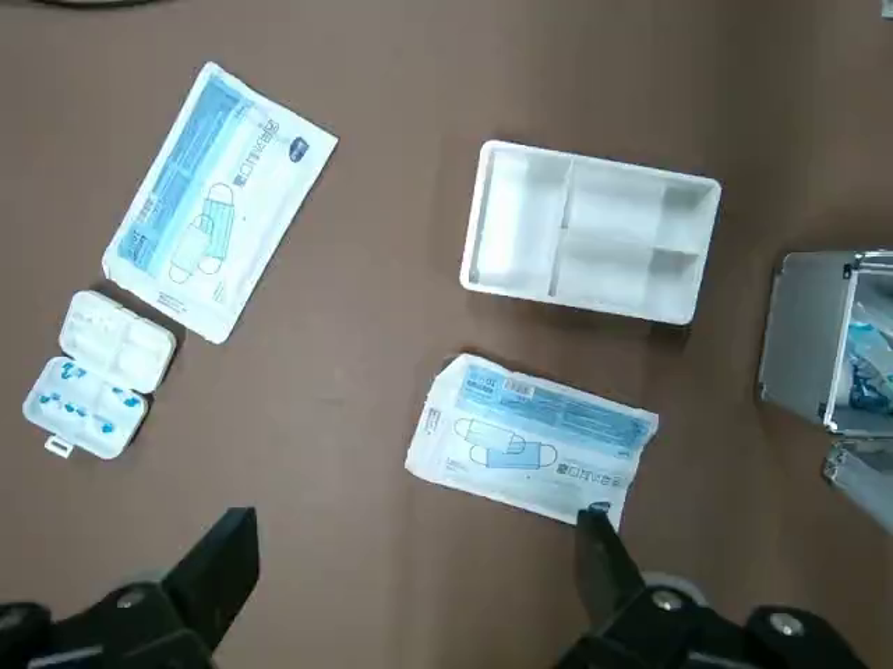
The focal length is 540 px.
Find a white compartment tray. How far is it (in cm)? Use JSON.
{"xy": [575, 230], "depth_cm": 55.1}
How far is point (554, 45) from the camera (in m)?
0.534
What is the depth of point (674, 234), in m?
0.553
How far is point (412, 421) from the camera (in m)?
0.583
